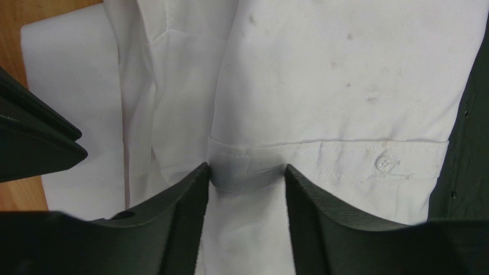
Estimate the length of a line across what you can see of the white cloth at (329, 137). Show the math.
True size ≈ 22.9 cm
Edge pixels: (124, 137), (447, 137)
Size in pixels = 447 − 124 = 323 px
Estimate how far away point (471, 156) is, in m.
0.23
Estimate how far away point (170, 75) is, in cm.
15.5
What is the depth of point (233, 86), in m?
0.14
